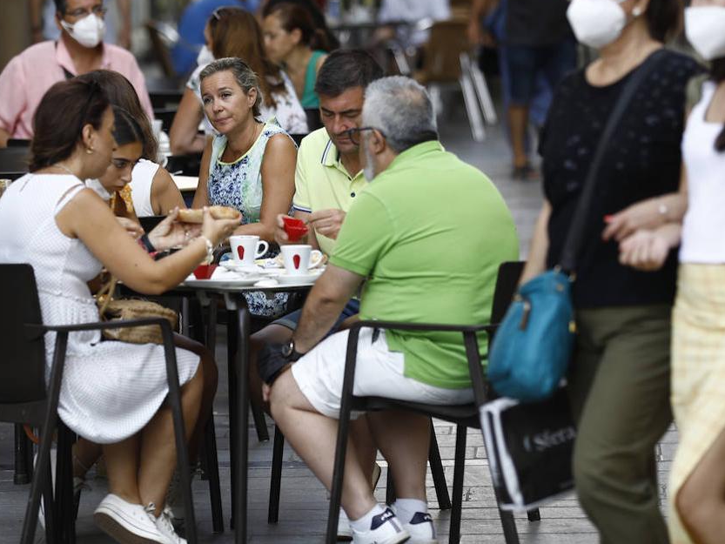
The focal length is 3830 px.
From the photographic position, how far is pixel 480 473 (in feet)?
38.6

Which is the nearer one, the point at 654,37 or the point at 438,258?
the point at 654,37

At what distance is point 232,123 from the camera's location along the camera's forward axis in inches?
477

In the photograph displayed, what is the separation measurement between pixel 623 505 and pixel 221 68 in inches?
187

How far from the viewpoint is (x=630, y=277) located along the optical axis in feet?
25.4

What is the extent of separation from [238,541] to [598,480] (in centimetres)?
227

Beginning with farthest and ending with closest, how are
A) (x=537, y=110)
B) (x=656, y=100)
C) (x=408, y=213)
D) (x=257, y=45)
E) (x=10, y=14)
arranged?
(x=10, y=14) → (x=537, y=110) → (x=257, y=45) → (x=408, y=213) → (x=656, y=100)

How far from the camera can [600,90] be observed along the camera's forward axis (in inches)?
310

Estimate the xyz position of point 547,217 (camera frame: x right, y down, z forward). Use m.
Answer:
(0.39, -0.12, 8.10)

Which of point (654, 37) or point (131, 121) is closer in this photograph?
point (654, 37)

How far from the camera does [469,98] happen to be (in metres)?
32.1

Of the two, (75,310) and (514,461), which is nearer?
(514,461)

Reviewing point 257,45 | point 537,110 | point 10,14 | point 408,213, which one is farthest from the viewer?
point 10,14

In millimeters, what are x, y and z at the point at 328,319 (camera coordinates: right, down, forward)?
(-86, 119, 9713)

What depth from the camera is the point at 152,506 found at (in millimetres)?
9919

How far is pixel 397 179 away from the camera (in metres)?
9.46

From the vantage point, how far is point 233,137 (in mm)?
12252

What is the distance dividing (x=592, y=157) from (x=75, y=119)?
2228mm

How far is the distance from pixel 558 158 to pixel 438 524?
2.94 meters

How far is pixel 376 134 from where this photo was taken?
9645 millimetres

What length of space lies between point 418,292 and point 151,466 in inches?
37.9

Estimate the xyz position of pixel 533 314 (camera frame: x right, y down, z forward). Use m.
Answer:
(0.34, 0.09, 7.71)

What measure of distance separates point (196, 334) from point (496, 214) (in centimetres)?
390
